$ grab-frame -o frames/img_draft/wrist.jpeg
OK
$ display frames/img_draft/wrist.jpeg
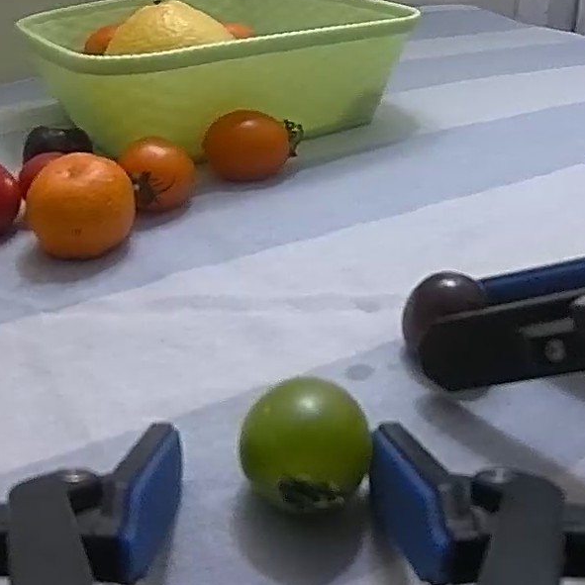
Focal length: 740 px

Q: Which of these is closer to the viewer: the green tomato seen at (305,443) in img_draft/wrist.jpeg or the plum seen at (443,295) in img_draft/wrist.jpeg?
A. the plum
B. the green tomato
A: B
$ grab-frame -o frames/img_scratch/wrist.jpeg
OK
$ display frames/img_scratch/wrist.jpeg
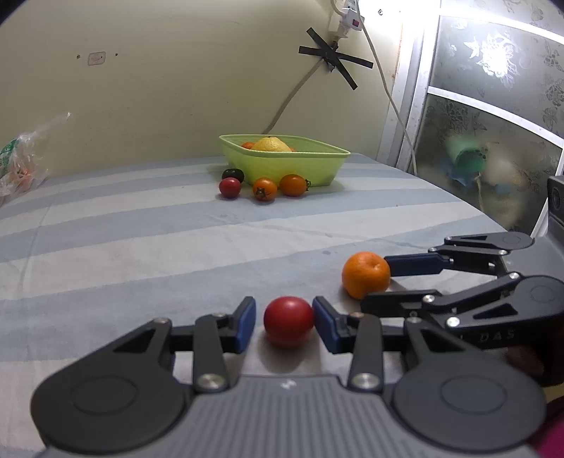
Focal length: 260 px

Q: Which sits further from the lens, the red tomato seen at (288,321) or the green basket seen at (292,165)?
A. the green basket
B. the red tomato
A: A
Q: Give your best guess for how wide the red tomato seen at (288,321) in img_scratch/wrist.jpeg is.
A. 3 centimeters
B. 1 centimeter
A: A
